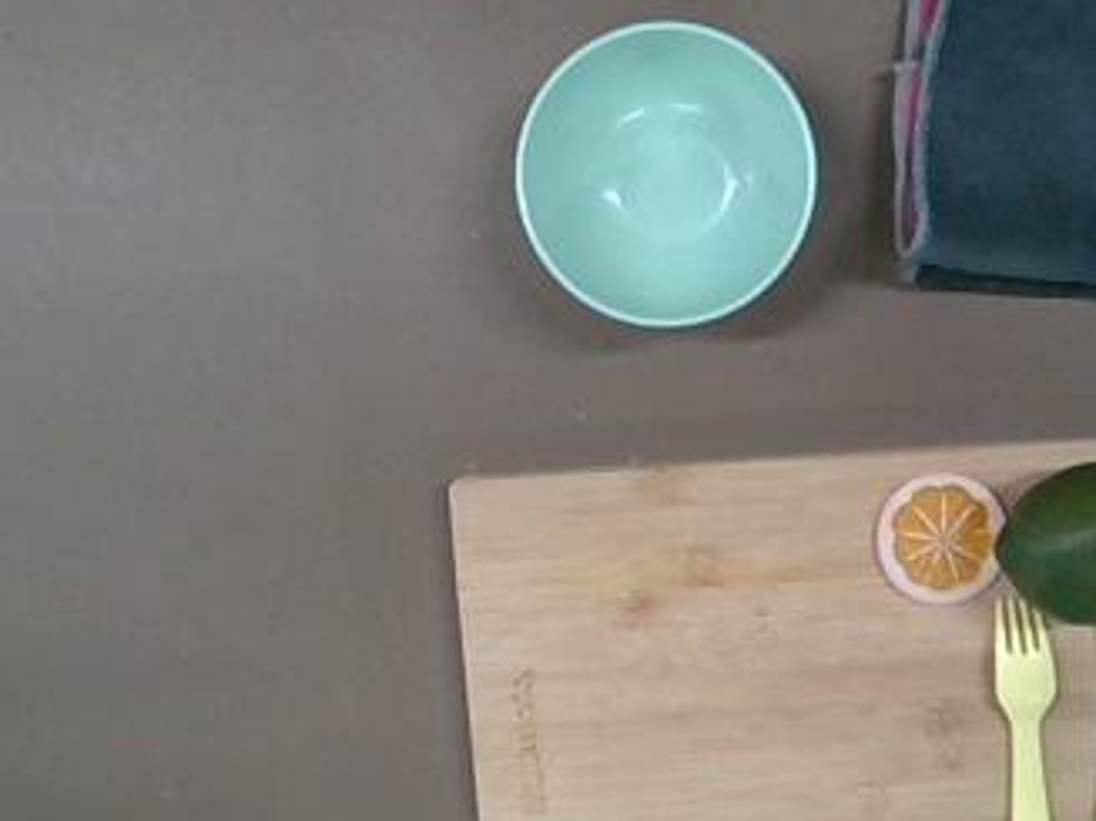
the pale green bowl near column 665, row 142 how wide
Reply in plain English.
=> The true width of the pale green bowl near column 665, row 142 is 4.8 in.
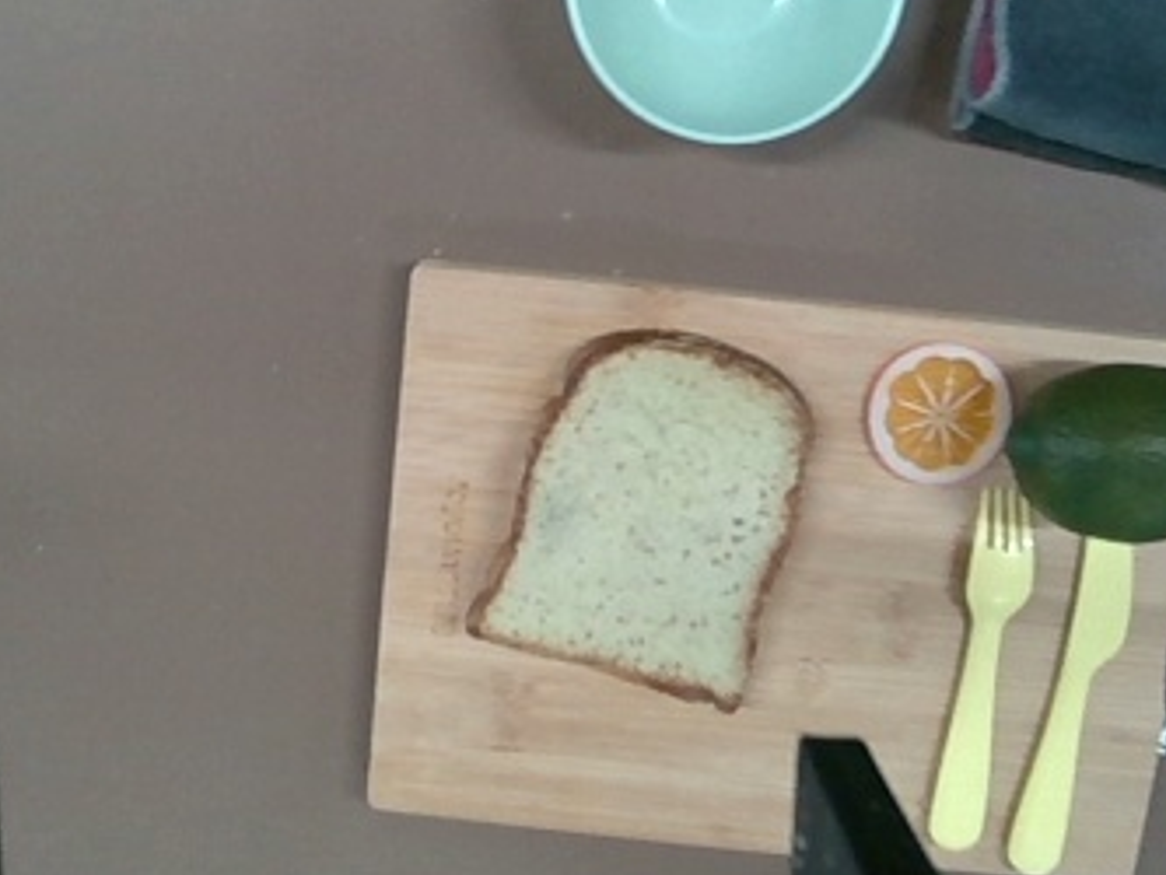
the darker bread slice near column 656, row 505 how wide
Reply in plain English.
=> The true width of the darker bread slice near column 656, row 505 is 4.3 in.
